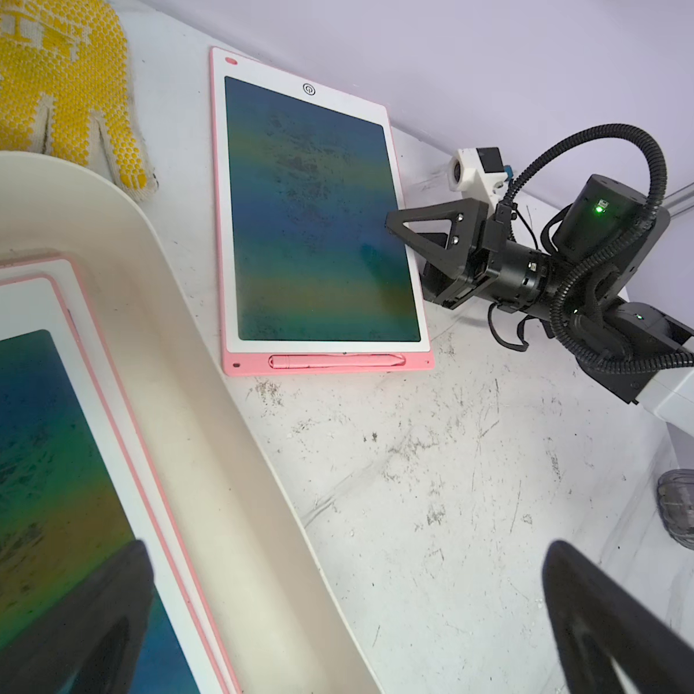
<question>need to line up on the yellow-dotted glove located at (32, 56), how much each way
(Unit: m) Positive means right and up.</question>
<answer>-0.218, 0.131</answer>
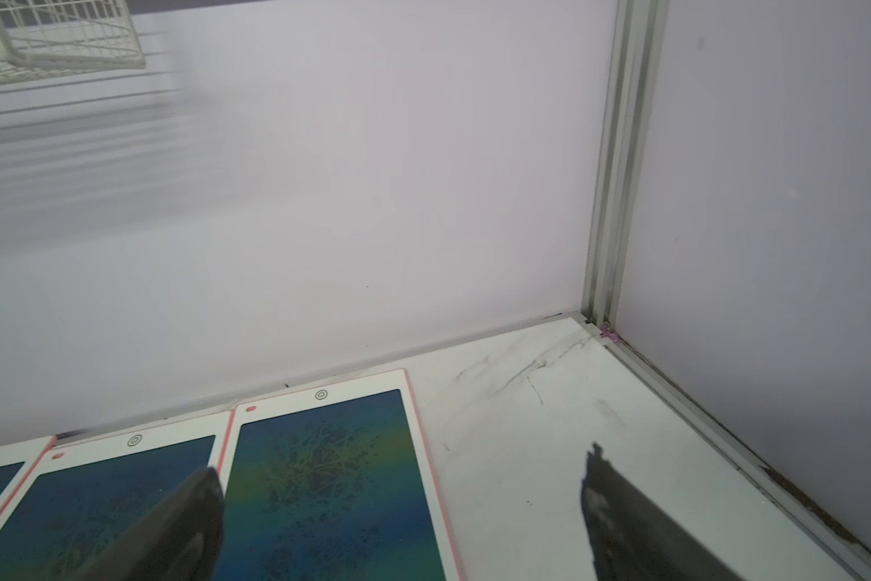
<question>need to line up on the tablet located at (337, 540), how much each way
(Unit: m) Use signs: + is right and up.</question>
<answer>-0.046, -0.210</answer>
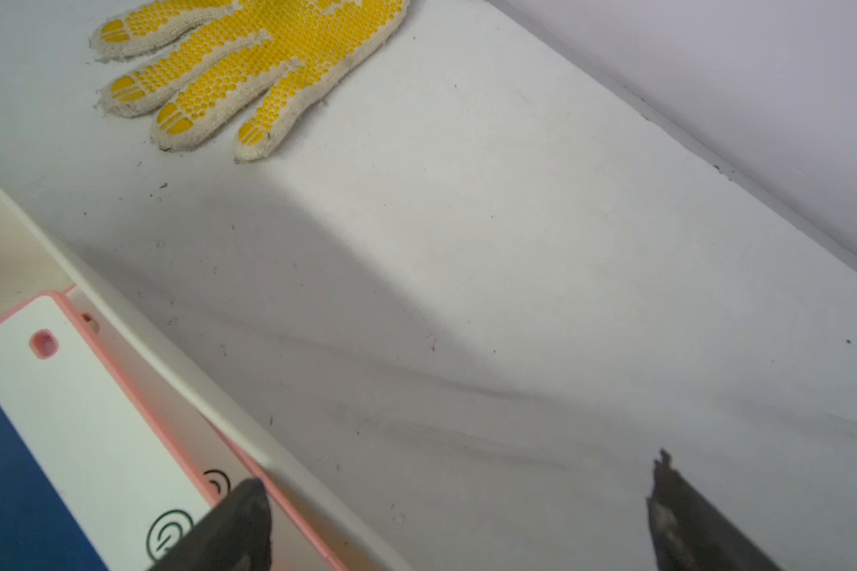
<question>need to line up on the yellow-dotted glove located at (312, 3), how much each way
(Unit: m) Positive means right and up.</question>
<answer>-0.089, 0.094</answer>
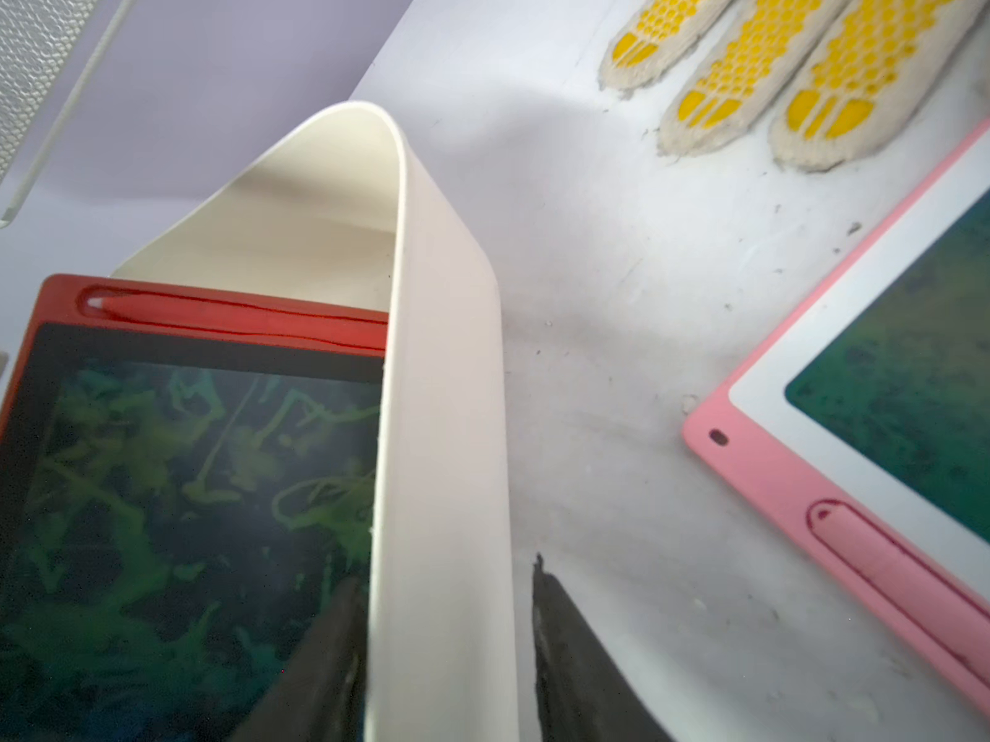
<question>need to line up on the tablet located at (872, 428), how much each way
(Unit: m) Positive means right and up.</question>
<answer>0.103, 0.030</answer>
